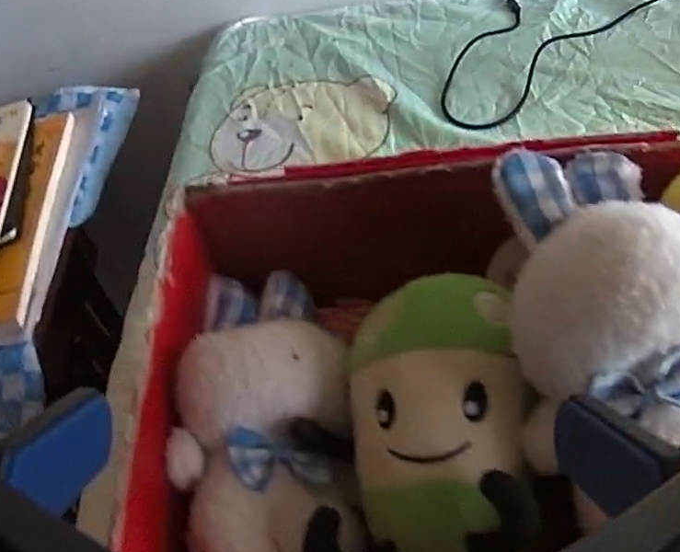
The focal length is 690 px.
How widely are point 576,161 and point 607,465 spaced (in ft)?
0.633

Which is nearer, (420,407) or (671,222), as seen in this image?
(671,222)

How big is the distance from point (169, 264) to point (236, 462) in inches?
3.50

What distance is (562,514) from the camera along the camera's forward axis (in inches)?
8.74

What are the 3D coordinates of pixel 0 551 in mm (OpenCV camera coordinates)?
(-41, 34, 71)

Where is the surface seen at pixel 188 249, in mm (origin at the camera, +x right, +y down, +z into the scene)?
(-70, -12, 311)

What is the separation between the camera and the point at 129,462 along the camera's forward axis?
0.737 feet

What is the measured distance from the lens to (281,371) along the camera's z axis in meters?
0.257

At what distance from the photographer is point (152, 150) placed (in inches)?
31.76

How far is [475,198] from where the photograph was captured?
31.1 cm

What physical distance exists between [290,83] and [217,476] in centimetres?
41.0

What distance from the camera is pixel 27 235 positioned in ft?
1.646

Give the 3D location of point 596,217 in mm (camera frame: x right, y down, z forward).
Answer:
(83, -18, 210)

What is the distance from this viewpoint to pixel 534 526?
0.689 feet

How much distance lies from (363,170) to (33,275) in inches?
11.97

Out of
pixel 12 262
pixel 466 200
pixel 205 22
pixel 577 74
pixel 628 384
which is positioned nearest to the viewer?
pixel 628 384

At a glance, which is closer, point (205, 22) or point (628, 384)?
point (628, 384)

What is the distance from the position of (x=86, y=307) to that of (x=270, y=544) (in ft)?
1.751

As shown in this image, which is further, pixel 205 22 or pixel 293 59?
pixel 205 22

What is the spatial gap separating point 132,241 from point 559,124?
24.35 inches

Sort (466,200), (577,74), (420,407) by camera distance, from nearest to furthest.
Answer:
(420,407) < (466,200) < (577,74)

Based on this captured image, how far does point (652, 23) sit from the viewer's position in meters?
0.573

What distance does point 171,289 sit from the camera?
286mm
